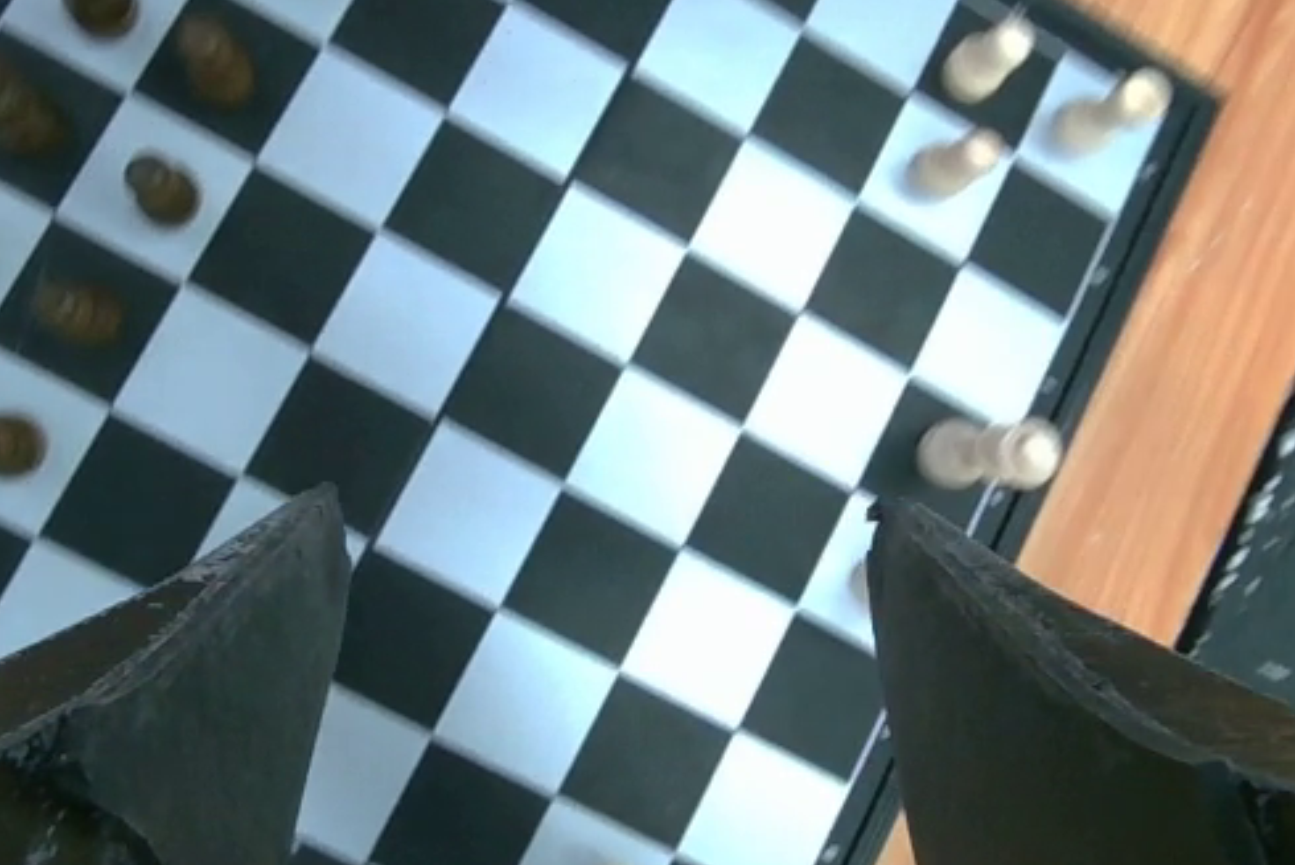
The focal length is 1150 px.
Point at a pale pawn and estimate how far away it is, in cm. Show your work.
Location: (989, 51)
Opposite edges: (950, 93), (1021, 22)
Apparent size = √((1021 - 950)² + (93 - 22)²) = 100 px
Actual size ≈ 2.6 cm
Depth = focal length × actual size / apparent size = 1150 × 2.6 / 100 = 29.9 cm
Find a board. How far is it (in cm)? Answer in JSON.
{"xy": [561, 297], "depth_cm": 30.1}
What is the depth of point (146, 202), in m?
0.271
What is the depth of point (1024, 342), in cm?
32.3
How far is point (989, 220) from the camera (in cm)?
32.3
